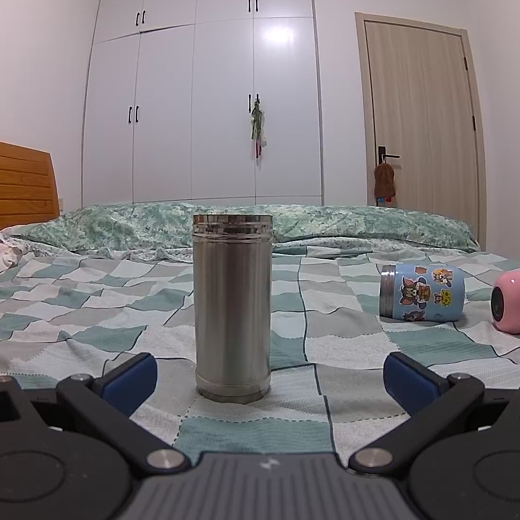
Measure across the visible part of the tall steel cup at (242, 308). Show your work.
Actual size ~ 6.0 cm
Endpoints: (194, 308), (270, 309)
Size in the image = sqrt((270 - 194)**2 + (309 - 308)**2) = 76 px
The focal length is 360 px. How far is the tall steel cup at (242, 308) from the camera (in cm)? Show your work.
Distance = focal length * actual size / size in the image = 360 * 6.0 / 76 = 28.4 cm
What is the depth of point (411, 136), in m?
2.21
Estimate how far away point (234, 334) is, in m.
0.27
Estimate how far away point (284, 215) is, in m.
1.19
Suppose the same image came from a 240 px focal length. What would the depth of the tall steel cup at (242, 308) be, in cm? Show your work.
Distance = focal length * actual size / size in the image = 240 * 6.0 / 76 = 18.9 cm
